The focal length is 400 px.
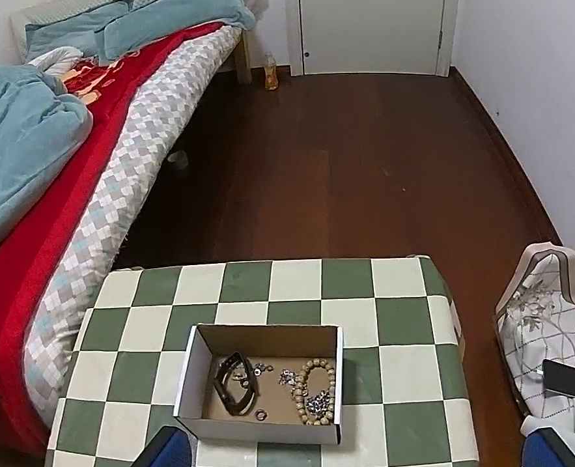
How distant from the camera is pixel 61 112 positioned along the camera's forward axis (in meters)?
0.93

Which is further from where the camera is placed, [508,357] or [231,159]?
[231,159]

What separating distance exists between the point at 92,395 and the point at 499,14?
6.328ft

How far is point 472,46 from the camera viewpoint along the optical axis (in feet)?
5.96

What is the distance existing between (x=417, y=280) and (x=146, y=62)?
4.470ft

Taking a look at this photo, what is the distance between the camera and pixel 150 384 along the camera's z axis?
504 millimetres

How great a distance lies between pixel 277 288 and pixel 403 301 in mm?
186

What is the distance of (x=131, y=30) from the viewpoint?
1736 millimetres

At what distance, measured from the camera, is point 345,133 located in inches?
69.77

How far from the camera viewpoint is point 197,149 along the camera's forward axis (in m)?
1.82

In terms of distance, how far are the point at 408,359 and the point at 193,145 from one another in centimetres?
161.1

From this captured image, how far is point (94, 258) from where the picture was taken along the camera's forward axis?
28.54 inches

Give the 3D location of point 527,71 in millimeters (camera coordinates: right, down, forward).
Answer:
(857, -666, 1247)

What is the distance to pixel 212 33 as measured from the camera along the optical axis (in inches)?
64.34

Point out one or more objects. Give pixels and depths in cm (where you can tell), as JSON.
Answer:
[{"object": "shallow cardboard box", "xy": [192, 379], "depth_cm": 44.7}, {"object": "phone", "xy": [574, 382], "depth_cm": 62.5}, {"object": "wooden bead bracelet", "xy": [316, 392]}, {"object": "black watch band", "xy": [231, 376]}, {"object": "small dark ring", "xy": [260, 415]}, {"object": "bed", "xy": [0, 200]}]

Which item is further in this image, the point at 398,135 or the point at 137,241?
the point at 398,135

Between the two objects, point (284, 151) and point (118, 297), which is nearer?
point (118, 297)

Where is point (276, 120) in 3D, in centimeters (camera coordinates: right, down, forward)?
(-6.7, -55.6, 193.3)
